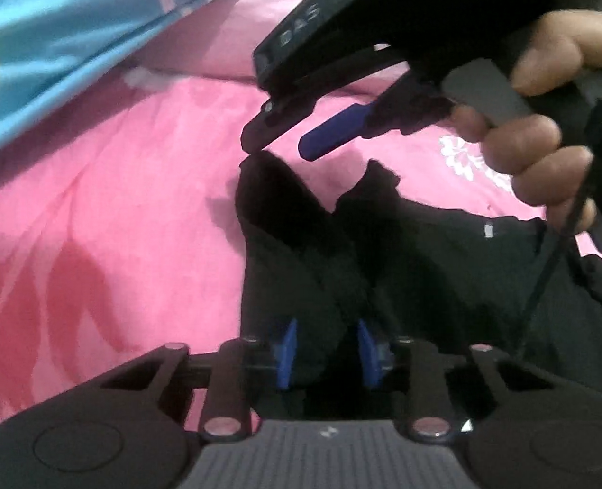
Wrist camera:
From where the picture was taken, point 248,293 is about 186 mm away.
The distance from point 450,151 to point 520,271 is 152 mm.
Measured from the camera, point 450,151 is 346 mm away.
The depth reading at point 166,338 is 160 mm.
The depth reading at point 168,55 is 256 mm.
